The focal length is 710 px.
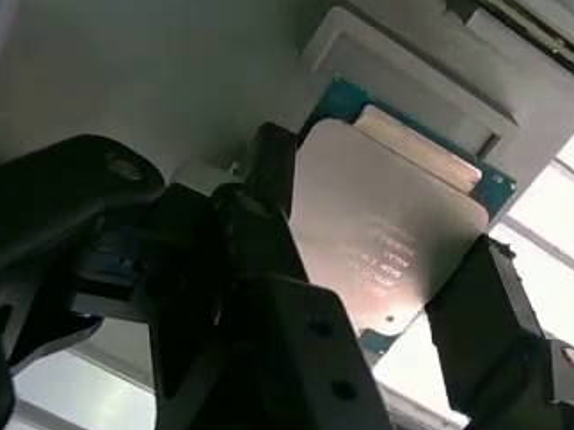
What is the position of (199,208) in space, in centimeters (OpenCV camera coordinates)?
(-1.4, -0.1, 11.7)

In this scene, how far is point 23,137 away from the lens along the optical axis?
201 millimetres

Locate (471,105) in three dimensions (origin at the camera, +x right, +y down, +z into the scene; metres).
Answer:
(0.046, -0.027, 0.174)

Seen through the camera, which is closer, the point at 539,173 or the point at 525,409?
the point at 525,409

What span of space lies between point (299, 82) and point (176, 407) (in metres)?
0.110

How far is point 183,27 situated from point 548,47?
9.0 cm

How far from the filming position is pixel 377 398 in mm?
79

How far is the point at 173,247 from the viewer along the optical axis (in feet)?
0.355

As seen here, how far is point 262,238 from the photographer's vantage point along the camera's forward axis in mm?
104

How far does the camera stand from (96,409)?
0.254 meters

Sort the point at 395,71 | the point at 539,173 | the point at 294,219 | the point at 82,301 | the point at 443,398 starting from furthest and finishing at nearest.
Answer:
the point at 443,398 → the point at 539,173 → the point at 395,71 → the point at 294,219 → the point at 82,301

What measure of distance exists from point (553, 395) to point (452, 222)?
48 mm

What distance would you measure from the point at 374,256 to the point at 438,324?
0.020 meters

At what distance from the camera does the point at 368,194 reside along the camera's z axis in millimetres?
140

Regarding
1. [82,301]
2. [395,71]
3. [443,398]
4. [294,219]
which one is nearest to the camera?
[82,301]

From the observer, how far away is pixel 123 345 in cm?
23.6

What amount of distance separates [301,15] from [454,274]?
7.8 cm

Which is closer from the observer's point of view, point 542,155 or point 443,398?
point 542,155

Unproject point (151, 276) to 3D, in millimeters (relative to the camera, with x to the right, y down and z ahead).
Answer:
(-20, 9, 108)

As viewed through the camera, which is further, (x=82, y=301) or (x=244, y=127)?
(x=244, y=127)

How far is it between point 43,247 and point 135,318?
0.022 metres

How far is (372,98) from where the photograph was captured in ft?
0.448

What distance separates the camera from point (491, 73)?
0.596 feet
